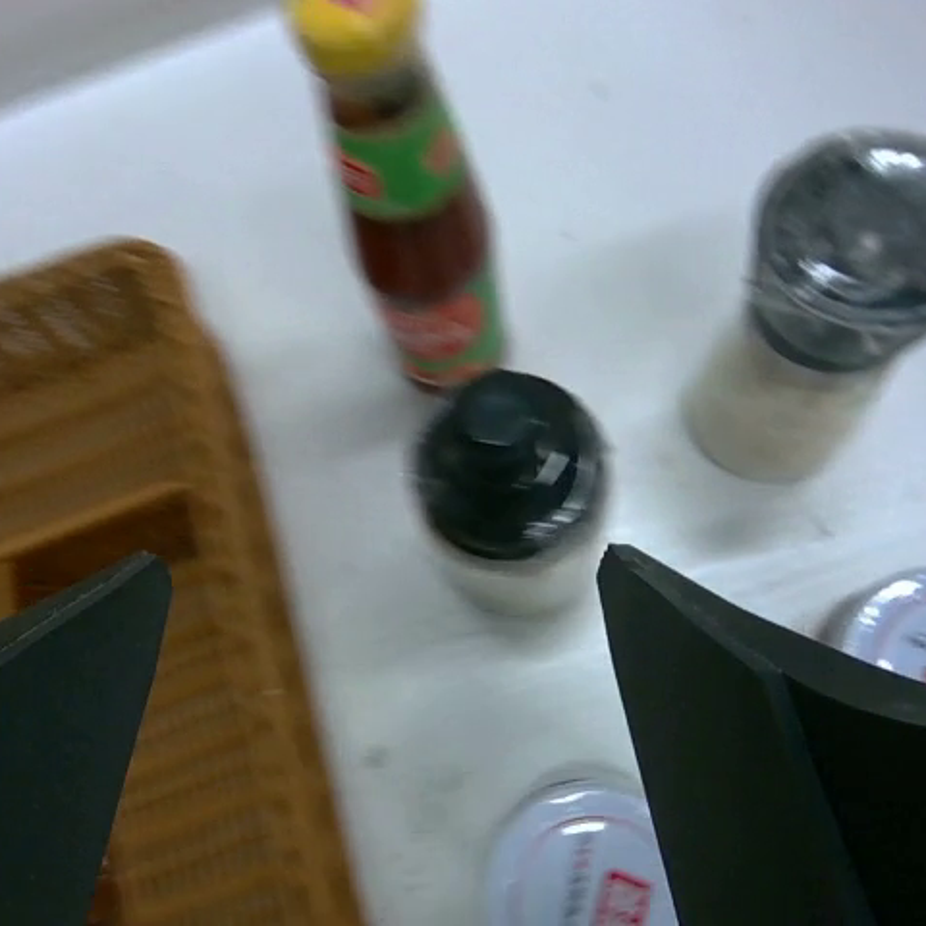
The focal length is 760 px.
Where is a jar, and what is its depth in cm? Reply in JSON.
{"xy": [512, 463], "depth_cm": 20.2}
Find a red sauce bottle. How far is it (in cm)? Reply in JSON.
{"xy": [423, 236], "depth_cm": 24.5}
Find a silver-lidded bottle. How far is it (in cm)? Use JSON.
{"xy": [886, 232], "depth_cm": 19.8}
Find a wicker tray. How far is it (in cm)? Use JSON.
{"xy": [37, 429], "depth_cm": 37.8}
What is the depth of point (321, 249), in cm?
39.0
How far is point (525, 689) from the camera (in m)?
0.302
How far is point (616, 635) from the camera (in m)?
0.138
